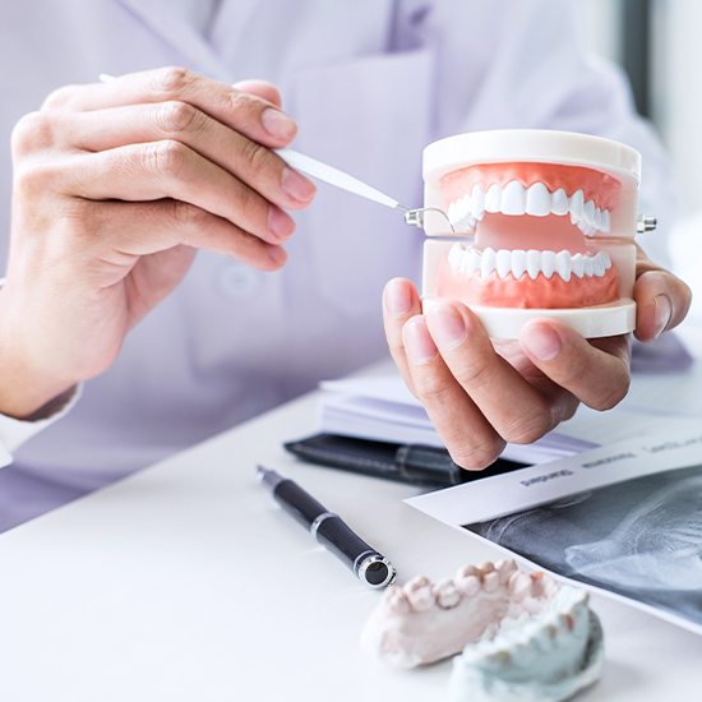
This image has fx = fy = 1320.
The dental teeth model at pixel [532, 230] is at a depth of 46.5 centimeters.
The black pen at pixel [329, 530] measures 1.1 centimeters across.
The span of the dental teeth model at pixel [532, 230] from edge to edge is 7.1 centimeters.
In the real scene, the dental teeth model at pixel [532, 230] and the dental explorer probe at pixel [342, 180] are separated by 7.0 centimeters, point to point.
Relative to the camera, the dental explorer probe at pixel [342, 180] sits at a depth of 47.5 centimeters.
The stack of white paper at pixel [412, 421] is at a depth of 51.9 centimeters.
